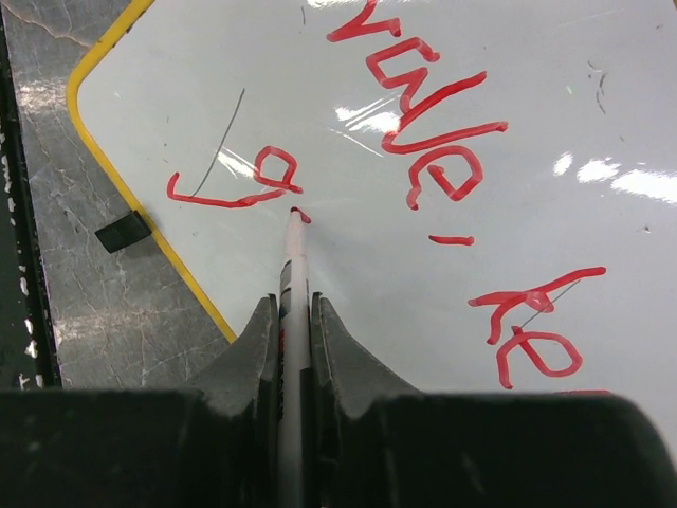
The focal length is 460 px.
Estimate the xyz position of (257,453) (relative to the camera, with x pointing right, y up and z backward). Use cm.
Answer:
(-1.3, -3.3, -7.4)

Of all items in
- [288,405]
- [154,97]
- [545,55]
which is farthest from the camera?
[154,97]

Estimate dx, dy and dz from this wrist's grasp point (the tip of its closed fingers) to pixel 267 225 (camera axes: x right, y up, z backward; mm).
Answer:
(-17, 29, -44)

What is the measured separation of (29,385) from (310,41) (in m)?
0.217

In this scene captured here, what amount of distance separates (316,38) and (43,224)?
0.167 meters

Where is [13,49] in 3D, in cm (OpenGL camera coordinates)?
(-15.8, 10.0, -21.0)

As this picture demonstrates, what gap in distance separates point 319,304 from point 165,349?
0.483 feet

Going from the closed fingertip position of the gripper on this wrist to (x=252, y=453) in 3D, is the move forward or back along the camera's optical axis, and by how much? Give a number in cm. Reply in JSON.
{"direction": "back", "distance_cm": 8.0}

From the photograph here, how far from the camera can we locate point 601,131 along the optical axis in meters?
0.145

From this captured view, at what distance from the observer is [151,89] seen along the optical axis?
0.181 metres

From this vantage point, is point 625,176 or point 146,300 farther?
point 146,300

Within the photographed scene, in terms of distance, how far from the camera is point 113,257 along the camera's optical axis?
0.232 meters

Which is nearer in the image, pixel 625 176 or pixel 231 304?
pixel 625 176

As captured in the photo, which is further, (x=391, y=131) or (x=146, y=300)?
(x=146, y=300)

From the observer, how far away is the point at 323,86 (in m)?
0.161

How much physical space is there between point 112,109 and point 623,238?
0.663 feet

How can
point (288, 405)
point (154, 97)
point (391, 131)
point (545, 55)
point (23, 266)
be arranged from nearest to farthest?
point (288, 405) < point (545, 55) < point (391, 131) < point (154, 97) < point (23, 266)

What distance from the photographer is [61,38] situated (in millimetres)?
216

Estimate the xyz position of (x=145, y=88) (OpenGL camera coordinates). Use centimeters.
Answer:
(-7.9, 6.8, -18.1)

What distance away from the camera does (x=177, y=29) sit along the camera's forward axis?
16.7 cm

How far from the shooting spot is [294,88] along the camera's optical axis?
0.164 metres

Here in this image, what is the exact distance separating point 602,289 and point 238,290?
14.8 cm

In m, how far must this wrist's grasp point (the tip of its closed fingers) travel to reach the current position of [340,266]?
0.046

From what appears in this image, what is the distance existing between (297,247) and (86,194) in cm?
13.1

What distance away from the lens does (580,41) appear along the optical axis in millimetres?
136

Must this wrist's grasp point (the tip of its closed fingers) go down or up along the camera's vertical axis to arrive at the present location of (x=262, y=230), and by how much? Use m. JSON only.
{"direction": "up", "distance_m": 0.027}

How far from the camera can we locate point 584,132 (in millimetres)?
146
